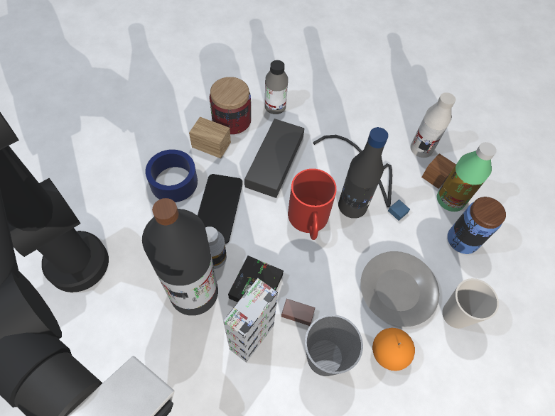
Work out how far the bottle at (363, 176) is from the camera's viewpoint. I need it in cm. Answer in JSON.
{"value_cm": 80.2}

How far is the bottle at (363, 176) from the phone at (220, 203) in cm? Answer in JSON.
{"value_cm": 29.3}

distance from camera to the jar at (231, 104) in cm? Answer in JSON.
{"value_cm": 93.6}

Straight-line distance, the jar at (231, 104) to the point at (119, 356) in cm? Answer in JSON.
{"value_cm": 51.9}

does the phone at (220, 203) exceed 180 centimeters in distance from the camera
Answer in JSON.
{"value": false}

